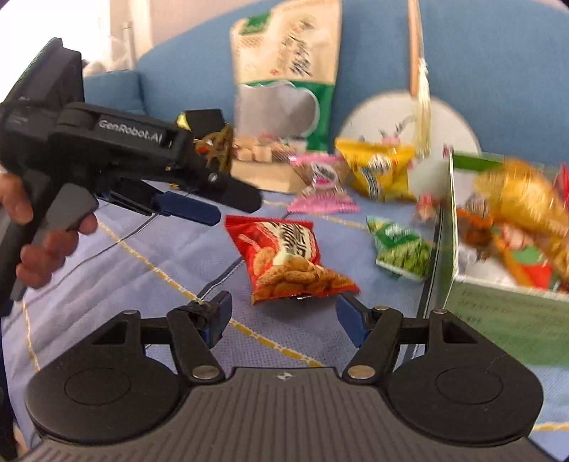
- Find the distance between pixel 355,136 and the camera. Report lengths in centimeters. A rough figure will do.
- 28 cm
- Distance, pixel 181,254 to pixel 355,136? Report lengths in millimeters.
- 229 mm
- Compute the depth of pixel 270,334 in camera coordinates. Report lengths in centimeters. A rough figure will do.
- 17 cm
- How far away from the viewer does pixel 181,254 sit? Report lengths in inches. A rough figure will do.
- 10 in
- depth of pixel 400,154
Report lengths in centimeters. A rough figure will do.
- 24 cm
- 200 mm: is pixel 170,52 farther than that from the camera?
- yes
